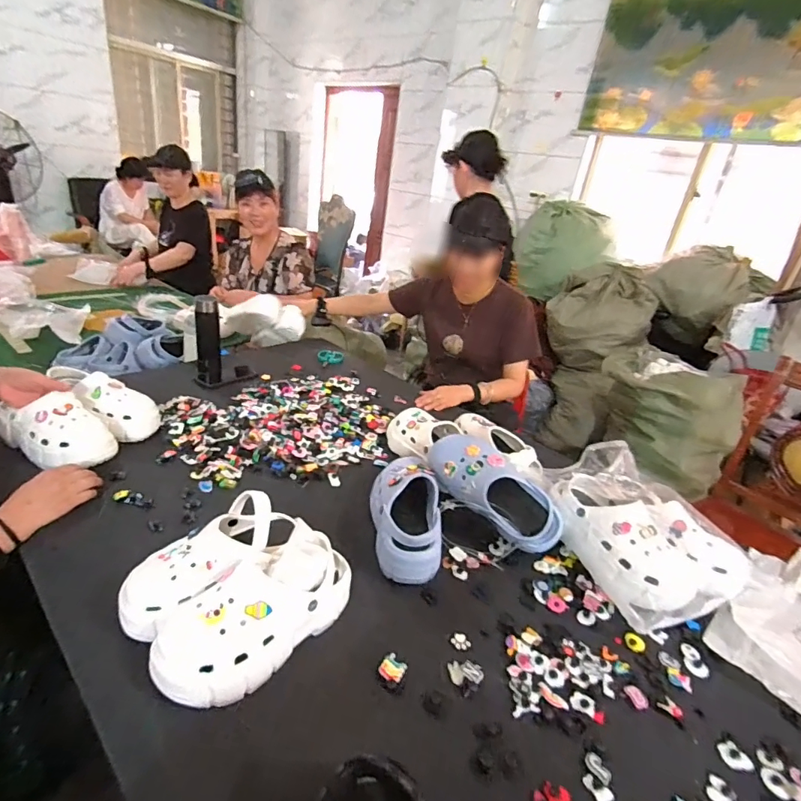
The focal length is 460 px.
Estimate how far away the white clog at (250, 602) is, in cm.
57.0
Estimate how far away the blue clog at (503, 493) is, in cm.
79.3
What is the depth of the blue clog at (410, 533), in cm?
78.1
